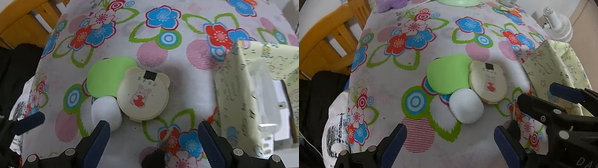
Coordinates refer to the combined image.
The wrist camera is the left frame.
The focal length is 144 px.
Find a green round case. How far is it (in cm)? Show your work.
Position in the image: (106, 78)
Edge pixels: (93, 97), (121, 56)
Size in pixels = sqrt((121 - 93)^2 + (97 - 56)^2) = 50 px
Physical size: about 8.4 cm
Distance from the camera = focal length * physical size / size in pixels = 144 * 8.4 / 50 = 24.2 cm
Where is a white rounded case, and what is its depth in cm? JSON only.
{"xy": [106, 112], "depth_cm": 19.6}
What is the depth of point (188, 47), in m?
0.243
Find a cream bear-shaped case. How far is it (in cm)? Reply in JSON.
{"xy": [143, 98], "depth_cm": 20.1}
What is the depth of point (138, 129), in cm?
19.9
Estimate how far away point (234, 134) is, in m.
0.127
